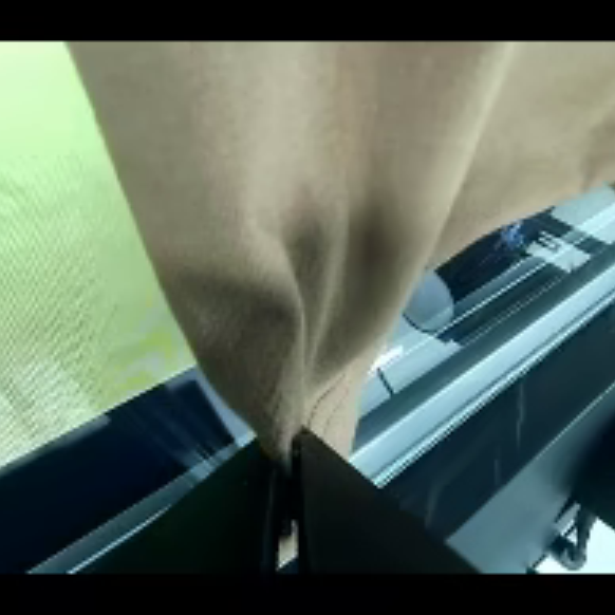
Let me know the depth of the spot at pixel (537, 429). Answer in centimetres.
34.7 cm

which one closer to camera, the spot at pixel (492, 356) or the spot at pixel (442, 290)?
the spot at pixel (442, 290)

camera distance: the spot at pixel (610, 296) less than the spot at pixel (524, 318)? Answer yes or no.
no

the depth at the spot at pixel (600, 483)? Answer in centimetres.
45.0 cm

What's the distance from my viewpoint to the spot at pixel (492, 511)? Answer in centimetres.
34.1 cm

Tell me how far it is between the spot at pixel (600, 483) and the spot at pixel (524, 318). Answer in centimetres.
18.1 cm

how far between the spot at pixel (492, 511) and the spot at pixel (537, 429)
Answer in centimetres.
4.2 cm

